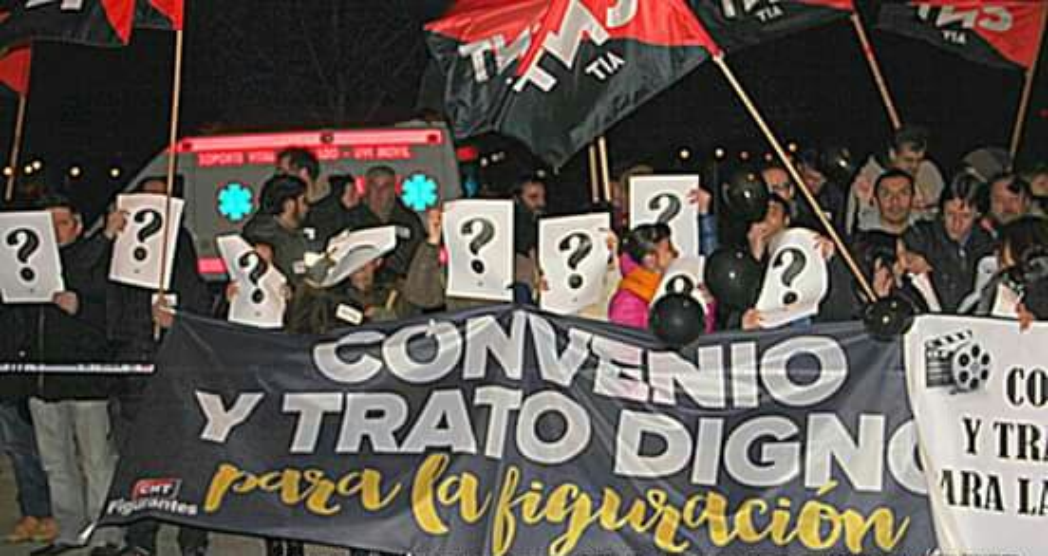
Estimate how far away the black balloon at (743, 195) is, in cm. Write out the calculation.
Opposite edges: (747, 168), (747, 221)
Real size ~ 29.6 cm
Size in pixels = 221 - 168 = 53 px
Focal length ~ 1980 px
Distance = focal length * real size / size in pixels = 1980 * 29.6 / 53 = 1105.8 cm
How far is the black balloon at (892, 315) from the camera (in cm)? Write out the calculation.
Opposite edges: (863, 315), (914, 315)
Real size ~ 24.1 cm
Size in pixels = 914 - 863 = 51 px
Distance = focal length * real size / size in pixels = 1980 * 24.1 / 51 = 935.6 cm
